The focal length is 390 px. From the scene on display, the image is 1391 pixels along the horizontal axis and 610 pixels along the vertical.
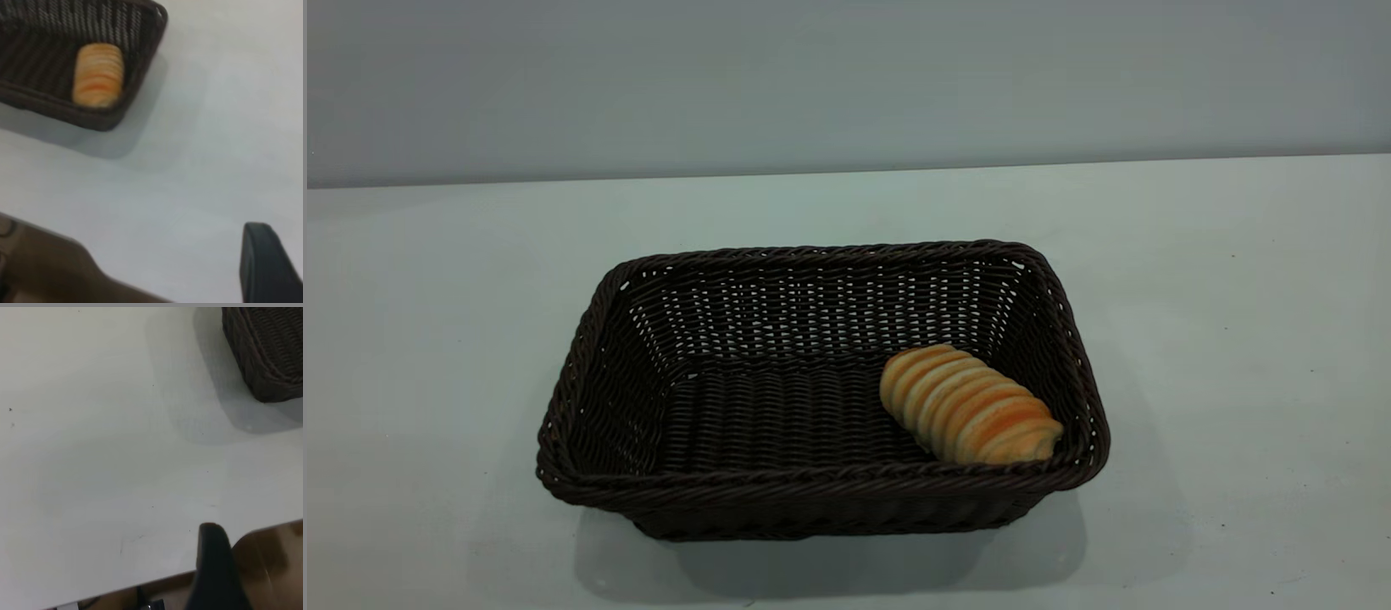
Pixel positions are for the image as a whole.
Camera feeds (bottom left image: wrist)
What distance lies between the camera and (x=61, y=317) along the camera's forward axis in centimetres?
50.8

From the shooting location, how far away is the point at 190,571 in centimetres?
9.6

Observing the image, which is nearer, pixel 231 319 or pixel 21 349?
pixel 231 319

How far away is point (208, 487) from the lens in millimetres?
431

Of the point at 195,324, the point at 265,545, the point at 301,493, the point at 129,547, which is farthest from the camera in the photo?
the point at 265,545

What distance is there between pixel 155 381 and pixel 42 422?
145 millimetres

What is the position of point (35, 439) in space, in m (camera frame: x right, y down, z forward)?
(-0.133, -0.021, 0.444)

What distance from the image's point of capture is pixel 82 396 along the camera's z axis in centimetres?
46.7

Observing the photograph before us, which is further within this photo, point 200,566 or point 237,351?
point 237,351

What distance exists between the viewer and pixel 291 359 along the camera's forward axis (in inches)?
19.17

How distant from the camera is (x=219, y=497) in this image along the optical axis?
0.43m

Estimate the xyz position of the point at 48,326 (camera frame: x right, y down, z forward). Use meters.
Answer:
(-0.133, -0.169, 0.502)

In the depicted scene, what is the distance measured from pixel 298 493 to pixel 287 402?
115mm

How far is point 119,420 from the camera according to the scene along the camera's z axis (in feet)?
1.50

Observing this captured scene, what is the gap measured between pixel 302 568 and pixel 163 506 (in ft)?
2.98

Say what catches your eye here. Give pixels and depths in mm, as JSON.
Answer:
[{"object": "basket", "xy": [284, 354], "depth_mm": 489}]

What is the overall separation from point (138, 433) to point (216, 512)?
12.7cm

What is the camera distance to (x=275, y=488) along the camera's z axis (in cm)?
43.4
